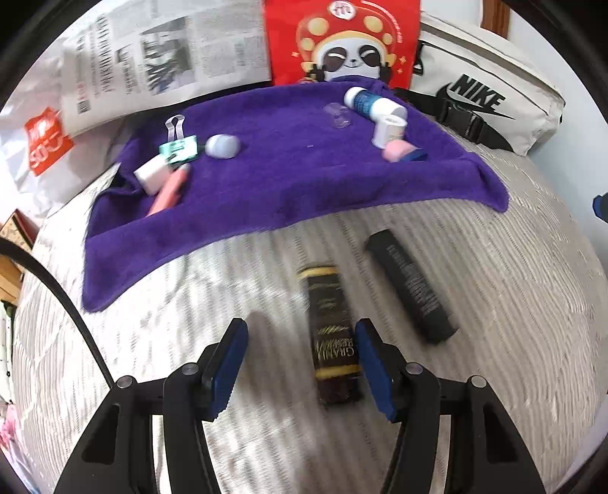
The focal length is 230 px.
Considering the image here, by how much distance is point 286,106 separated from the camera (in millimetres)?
250

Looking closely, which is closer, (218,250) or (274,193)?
(274,193)

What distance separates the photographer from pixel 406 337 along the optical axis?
0.392ft

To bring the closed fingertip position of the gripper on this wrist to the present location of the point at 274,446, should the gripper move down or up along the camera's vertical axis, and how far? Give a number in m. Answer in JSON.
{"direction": "down", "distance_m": 0.059}

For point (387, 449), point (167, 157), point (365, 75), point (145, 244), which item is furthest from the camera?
point (365, 75)

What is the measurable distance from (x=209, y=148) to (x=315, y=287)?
0.17m

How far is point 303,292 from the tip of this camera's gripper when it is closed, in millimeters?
19

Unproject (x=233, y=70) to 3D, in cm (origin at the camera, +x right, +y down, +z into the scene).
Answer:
(-8.3, -24.3, 20.9)

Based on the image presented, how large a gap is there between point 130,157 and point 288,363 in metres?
0.25

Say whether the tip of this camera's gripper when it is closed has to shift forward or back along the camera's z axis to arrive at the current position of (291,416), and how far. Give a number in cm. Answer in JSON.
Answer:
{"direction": "back", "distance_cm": 2.9}

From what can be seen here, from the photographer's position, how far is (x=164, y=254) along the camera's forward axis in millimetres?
144

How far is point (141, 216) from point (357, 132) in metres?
0.23

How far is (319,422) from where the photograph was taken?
9.9 centimetres

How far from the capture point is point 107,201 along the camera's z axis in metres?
0.14

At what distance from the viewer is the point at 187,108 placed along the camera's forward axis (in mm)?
224

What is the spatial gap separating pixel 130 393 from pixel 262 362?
73mm

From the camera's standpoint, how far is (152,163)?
0.17 meters

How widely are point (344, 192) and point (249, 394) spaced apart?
13.3 centimetres

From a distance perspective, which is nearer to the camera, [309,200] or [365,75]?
[309,200]

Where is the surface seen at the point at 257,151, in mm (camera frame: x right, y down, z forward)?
(-42, -110, 206)

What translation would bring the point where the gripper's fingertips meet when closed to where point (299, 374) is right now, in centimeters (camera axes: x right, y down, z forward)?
(0.0, 2.3, -1.8)

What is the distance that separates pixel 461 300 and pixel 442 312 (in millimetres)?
29

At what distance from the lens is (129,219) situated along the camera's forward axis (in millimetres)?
163

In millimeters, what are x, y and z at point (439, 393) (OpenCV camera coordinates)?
(46, 43, 58)

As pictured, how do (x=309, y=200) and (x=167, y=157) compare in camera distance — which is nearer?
(x=309, y=200)

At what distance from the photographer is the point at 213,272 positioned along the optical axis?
145mm

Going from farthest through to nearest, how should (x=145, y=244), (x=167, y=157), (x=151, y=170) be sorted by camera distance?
(x=167, y=157), (x=151, y=170), (x=145, y=244)
